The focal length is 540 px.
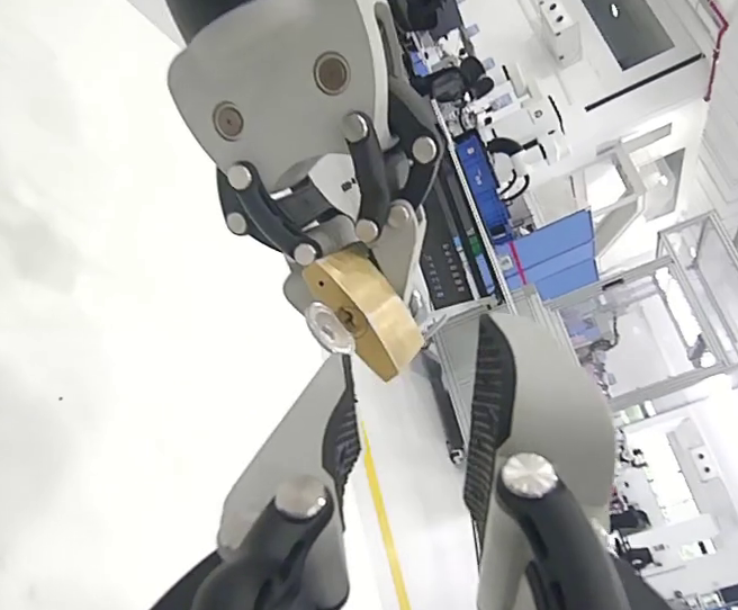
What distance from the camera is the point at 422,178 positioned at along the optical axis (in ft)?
0.732

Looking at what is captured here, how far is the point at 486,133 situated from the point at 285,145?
451.9cm

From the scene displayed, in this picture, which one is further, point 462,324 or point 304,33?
point 462,324

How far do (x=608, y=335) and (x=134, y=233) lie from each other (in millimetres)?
3373

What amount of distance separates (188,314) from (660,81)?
8.260m

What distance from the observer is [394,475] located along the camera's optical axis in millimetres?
2463

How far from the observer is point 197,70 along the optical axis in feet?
0.644

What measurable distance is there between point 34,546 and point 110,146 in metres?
0.301

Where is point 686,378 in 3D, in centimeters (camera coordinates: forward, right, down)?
(280.8, 177.0, 38.7)

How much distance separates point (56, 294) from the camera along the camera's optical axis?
1.069 feet

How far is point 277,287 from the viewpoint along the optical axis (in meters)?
0.574

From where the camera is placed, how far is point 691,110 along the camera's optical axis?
278.17 inches

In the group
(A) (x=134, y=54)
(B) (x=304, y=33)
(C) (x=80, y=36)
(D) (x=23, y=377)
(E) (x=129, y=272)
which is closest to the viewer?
(B) (x=304, y=33)

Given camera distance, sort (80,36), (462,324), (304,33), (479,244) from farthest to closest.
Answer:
1. (462,324)
2. (479,244)
3. (80,36)
4. (304,33)

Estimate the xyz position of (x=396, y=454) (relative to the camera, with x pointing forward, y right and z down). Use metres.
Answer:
(2.588, 0.165, 0.719)

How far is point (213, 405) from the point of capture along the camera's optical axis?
0.406 meters

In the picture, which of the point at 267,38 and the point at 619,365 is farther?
the point at 619,365

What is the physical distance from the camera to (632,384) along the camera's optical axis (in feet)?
10.313

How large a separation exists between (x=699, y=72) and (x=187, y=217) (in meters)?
8.304

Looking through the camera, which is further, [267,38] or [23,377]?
[23,377]

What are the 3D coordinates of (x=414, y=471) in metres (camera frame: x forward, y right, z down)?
(2.710, 0.266, 0.844)

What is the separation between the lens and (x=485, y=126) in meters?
4.444

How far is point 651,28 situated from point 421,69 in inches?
165.82
